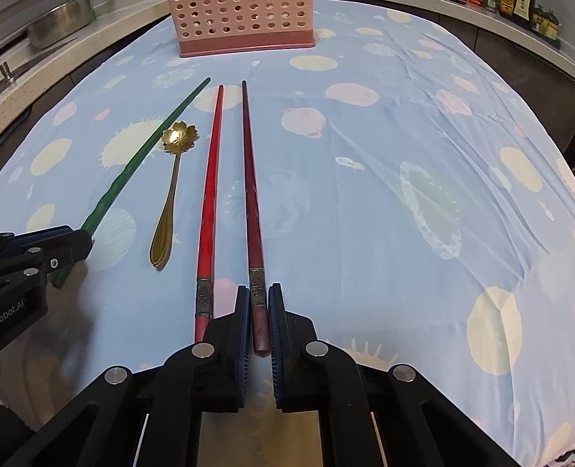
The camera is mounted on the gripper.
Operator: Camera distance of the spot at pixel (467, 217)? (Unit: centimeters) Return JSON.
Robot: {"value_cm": 14.8}
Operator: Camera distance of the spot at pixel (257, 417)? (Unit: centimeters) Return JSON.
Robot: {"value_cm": 9.5}
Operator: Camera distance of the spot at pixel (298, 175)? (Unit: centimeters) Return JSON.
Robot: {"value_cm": 16.9}
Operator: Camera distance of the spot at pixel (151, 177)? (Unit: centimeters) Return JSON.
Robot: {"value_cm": 17.3}
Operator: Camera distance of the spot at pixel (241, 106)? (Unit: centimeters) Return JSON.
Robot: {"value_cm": 21.7}
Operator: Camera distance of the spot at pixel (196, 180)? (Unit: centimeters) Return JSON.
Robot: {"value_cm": 16.9}
